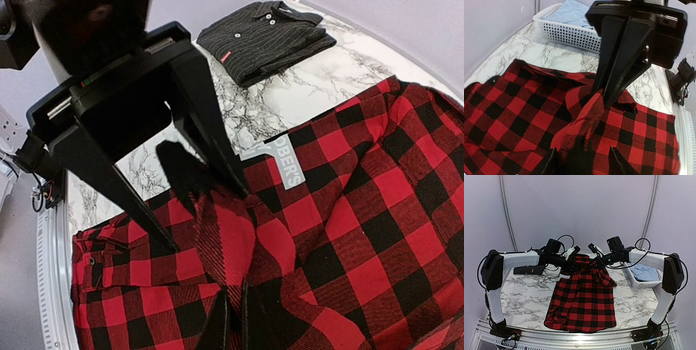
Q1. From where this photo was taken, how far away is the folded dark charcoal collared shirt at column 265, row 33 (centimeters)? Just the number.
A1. 43.5

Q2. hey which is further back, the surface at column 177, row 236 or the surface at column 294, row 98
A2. surface at column 294, row 98

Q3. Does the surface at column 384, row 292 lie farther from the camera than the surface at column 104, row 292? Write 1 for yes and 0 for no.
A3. 0

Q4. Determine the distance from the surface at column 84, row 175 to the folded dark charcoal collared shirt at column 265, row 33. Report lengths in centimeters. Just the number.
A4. 45.5

